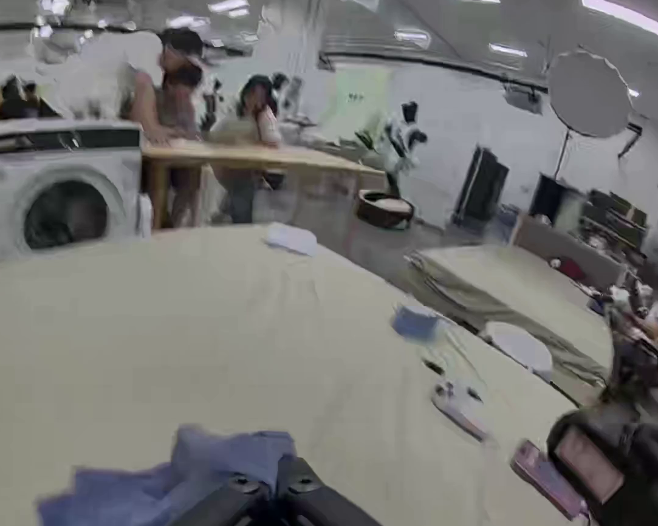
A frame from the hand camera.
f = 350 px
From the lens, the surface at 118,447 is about 29.1 cm away.
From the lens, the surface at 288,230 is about 114.6 cm away.
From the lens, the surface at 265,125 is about 222.5 cm away.
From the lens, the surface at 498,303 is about 151.0 cm away.
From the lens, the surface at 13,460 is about 21.3 cm away.
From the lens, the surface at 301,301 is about 72.8 cm away.
